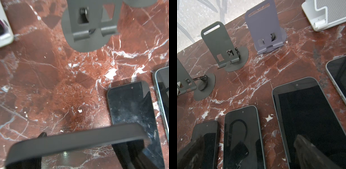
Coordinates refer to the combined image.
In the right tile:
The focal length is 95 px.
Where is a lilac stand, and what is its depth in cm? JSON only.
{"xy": [262, 29], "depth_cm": 19.4}
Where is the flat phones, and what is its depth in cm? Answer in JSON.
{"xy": [240, 131], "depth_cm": 16.5}
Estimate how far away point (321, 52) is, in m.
0.172
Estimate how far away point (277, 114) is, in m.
0.151
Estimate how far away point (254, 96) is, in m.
0.194
